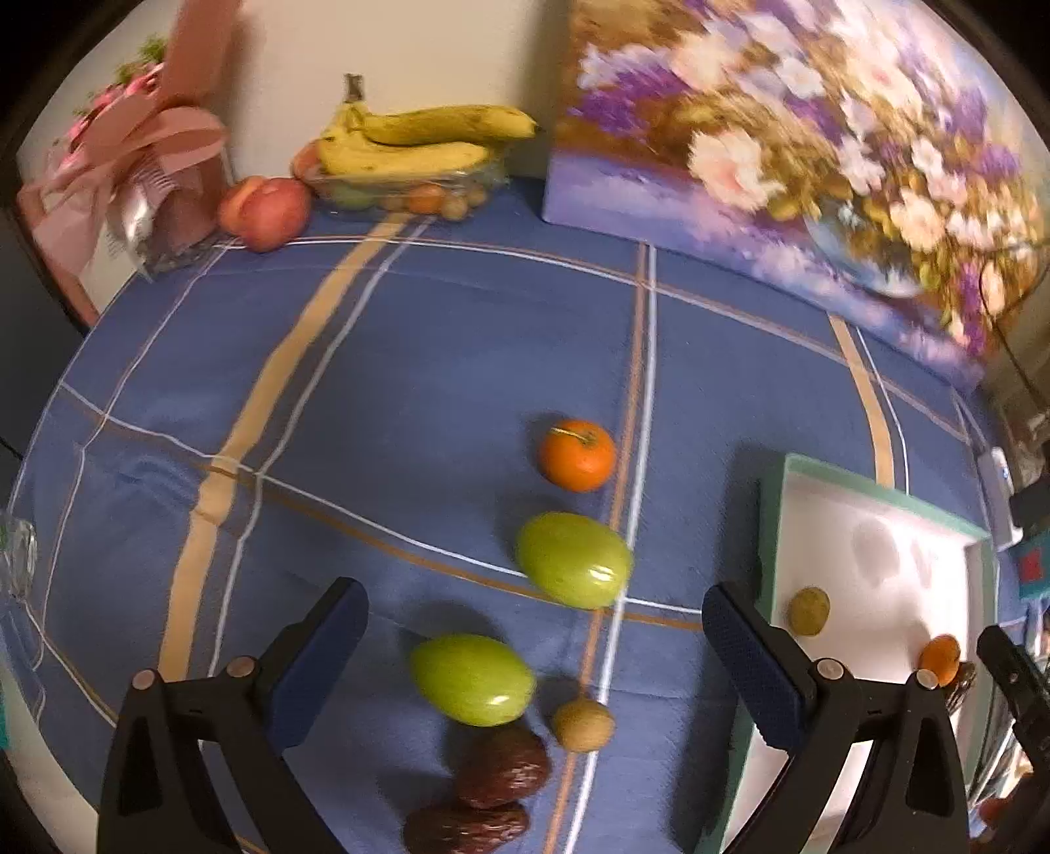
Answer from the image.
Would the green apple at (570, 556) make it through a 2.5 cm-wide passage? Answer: no
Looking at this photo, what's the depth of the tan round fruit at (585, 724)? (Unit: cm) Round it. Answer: about 14 cm
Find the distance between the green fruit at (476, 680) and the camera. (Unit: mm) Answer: about 137 mm
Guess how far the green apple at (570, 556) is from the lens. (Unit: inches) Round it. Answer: about 6 in
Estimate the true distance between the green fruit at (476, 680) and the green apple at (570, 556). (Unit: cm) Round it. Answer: about 6 cm
